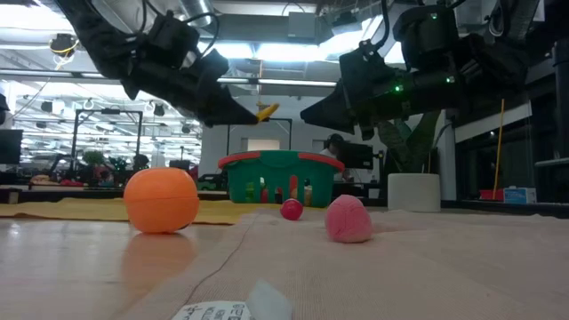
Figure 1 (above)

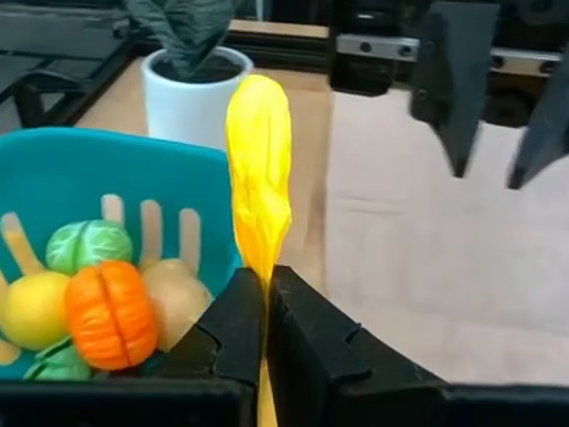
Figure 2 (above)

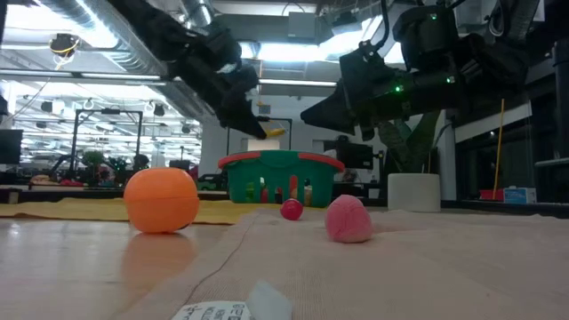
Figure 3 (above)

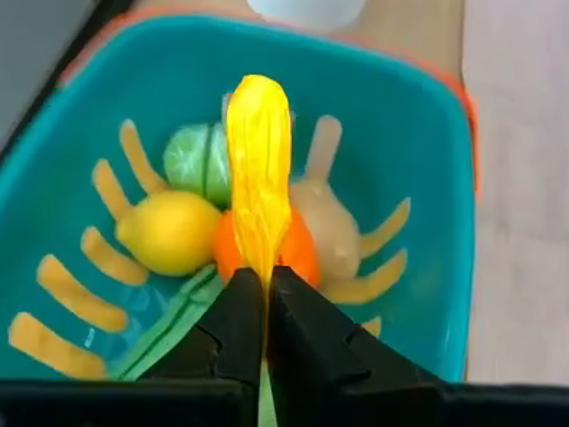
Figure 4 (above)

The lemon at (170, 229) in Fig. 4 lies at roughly 214 mm from the camera.
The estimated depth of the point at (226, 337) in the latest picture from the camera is 69 mm.
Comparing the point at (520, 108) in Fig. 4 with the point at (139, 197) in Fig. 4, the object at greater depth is the point at (520, 108) in Fig. 4.
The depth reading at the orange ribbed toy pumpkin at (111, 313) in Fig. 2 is 198 mm.
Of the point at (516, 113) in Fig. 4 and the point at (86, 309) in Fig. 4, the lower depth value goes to the point at (86, 309) in Fig. 4.
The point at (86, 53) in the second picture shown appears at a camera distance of 2525 mm.
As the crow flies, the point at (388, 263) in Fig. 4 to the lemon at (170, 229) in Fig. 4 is 103 mm.
